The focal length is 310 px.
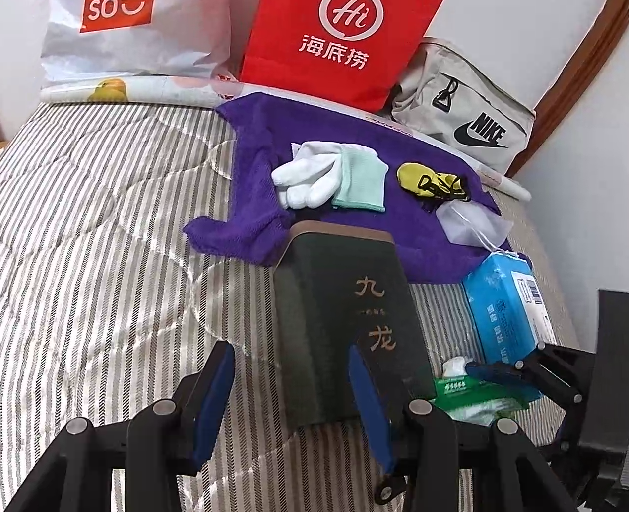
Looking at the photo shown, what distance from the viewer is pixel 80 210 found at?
197 millimetres

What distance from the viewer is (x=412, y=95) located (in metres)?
0.45

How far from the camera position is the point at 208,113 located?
323 millimetres

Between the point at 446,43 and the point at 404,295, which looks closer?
the point at 404,295

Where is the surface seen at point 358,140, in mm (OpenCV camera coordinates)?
(58, -150, 375)

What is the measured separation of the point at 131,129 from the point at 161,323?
221 millimetres

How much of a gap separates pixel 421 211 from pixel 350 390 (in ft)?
0.91

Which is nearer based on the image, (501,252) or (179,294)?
(179,294)

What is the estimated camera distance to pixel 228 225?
21.3 cm

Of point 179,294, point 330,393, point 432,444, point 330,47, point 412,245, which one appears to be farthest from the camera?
point 330,47

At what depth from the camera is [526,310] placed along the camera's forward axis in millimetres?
253

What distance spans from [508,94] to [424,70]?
0.19 metres

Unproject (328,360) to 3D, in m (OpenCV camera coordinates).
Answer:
(0.007, 0.053, 0.148)

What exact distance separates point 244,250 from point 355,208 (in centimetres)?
13.9

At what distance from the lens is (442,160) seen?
427mm

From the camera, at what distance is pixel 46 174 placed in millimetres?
199

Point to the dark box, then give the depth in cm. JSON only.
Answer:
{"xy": [346, 319], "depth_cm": 16.4}

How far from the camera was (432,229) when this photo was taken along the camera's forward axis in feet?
1.14
